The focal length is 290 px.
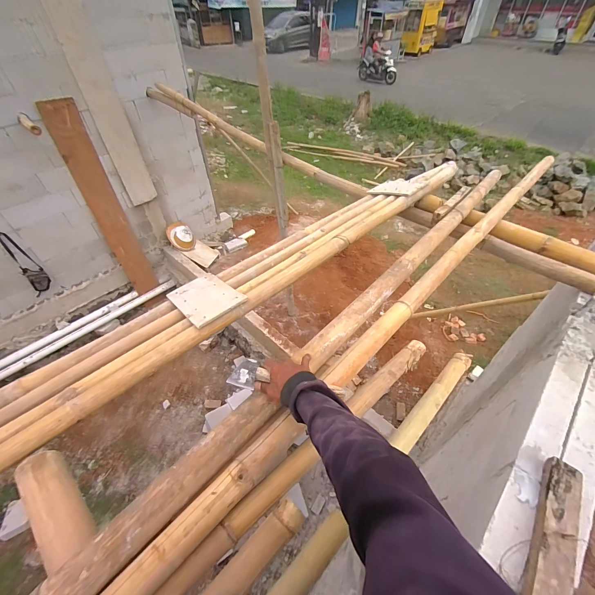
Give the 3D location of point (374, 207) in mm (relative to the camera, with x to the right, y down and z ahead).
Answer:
(349, -408, 1331)

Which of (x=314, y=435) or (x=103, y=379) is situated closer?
(x=314, y=435)

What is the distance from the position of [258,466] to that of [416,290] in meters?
0.636

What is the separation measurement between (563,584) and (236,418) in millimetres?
657

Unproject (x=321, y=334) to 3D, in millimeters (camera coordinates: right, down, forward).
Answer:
(59, 92, 725)

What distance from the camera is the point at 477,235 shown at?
1.105 metres

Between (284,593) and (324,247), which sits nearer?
(284,593)

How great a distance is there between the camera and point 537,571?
543mm

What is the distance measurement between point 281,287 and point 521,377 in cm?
93.5

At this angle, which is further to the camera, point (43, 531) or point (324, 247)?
point (324, 247)

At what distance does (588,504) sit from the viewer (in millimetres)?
639

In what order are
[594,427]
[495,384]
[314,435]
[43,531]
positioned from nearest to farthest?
[314,435], [43,531], [594,427], [495,384]

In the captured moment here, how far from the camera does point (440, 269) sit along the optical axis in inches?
37.11

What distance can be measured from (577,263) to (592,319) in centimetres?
23.8

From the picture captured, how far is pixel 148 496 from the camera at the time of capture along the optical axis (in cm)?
48.6

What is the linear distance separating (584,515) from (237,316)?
928 millimetres

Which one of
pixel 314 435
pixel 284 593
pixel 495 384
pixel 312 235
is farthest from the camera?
pixel 495 384

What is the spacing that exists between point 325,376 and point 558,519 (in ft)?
1.755

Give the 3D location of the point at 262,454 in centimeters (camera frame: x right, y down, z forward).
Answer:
(-6.5, 29.0, 54.2)

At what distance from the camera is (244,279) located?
105.4cm

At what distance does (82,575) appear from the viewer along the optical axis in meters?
0.418

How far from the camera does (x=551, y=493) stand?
62.1cm

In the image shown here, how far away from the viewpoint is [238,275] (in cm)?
108.2
